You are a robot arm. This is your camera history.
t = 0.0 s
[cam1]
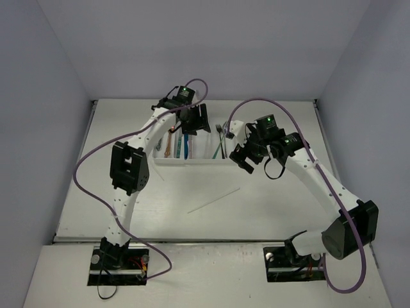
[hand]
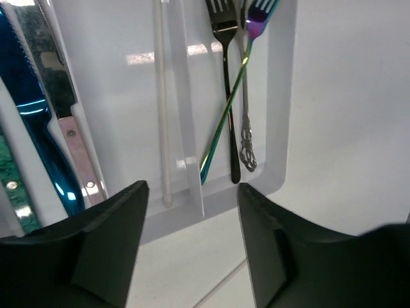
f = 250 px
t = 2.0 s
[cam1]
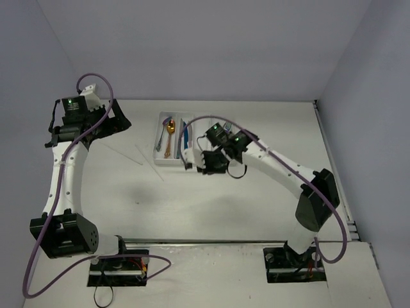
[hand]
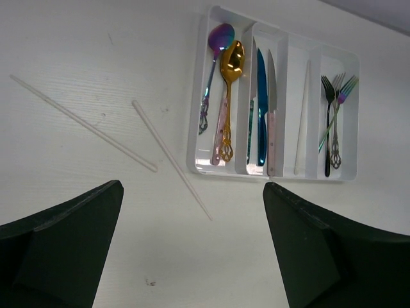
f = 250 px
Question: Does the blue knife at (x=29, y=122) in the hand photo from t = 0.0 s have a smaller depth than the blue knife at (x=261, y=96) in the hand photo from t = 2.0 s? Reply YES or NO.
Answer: YES

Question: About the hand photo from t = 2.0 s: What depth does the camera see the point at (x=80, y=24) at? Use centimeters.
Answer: 35.7

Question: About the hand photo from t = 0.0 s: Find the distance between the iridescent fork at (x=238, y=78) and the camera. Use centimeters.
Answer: 22.9

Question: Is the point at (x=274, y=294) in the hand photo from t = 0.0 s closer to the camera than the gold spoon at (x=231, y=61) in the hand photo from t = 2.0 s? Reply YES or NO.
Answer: YES

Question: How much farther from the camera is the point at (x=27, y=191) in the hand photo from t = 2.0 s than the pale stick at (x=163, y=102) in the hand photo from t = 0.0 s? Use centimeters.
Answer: 11.2

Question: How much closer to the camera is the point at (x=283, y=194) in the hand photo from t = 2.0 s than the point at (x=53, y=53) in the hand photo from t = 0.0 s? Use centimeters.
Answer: 5.0

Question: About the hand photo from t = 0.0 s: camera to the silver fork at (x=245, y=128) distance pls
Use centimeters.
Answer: 26.0

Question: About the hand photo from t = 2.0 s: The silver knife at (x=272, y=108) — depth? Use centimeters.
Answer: 46.4

